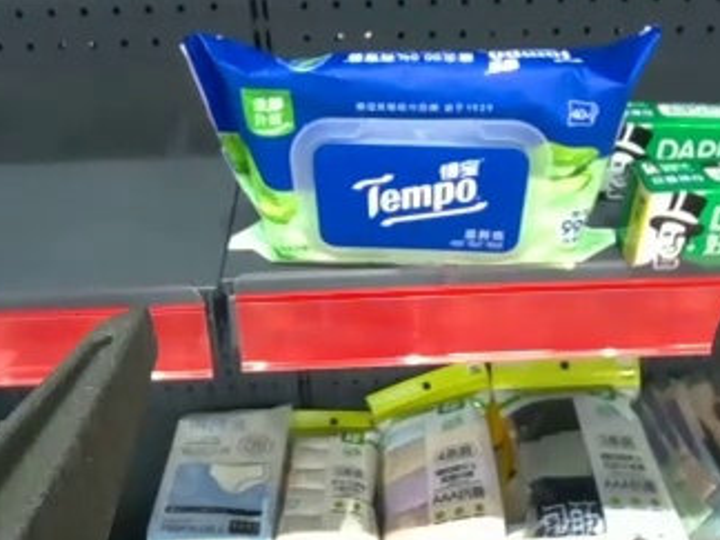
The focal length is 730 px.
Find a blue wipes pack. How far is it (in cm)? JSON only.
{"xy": [414, 156], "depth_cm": 31.8}
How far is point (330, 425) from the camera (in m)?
0.802
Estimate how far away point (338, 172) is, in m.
0.325
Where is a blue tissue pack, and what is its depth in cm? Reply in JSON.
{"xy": [216, 498], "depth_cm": 72.1}
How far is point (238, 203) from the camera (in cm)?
42.6
